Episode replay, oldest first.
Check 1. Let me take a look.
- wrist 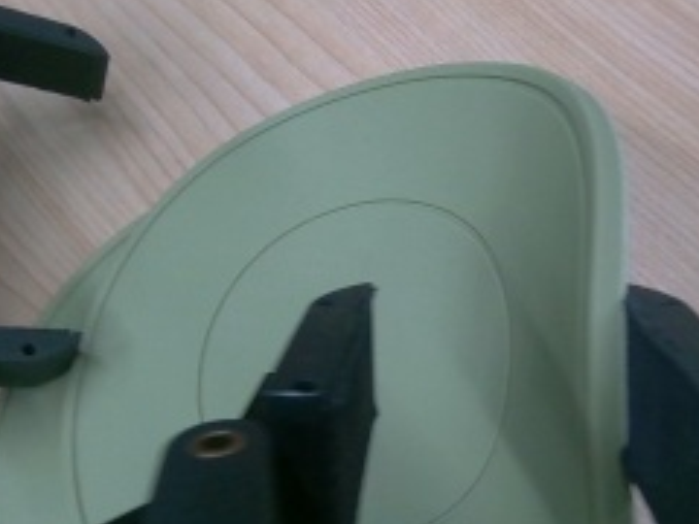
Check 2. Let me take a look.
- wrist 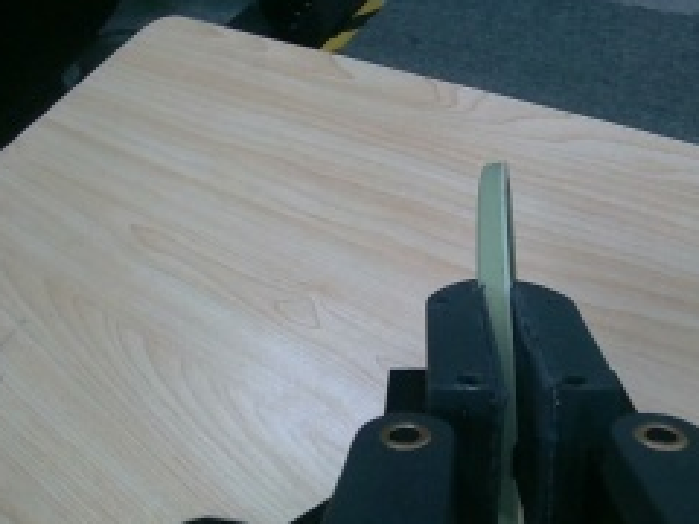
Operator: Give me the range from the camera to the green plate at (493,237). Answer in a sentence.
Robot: From the lens, the green plate at (493,237) is about 0.122 meters away.
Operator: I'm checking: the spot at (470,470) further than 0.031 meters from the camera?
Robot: yes
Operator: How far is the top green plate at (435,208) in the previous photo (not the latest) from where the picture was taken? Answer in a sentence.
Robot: Along the camera's viewing axis, the top green plate at (435,208) in the previous photo (not the latest) is 0.161 meters out.
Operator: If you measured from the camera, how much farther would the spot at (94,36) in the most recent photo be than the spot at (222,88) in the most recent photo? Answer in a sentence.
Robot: From the camera, the spot at (94,36) in the most recent photo is more distant than the spot at (222,88) in the most recent photo by 1.147 meters.
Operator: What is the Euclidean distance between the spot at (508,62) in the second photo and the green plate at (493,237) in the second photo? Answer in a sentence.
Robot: The direct distance between the spot at (508,62) in the second photo and the green plate at (493,237) in the second photo works out to 1.325 meters.
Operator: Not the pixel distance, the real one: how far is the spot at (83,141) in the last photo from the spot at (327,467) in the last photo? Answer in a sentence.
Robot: The spot at (83,141) in the last photo and the spot at (327,467) in the last photo sit about 0.322 meters from each other.
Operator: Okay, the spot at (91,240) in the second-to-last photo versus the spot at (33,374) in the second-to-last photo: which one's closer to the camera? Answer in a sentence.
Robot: Comparing the spot at (91,240) in the second-to-last photo with the spot at (33,374) in the second-to-last photo, the nearer to the camera is the spot at (33,374) in the second-to-last photo.
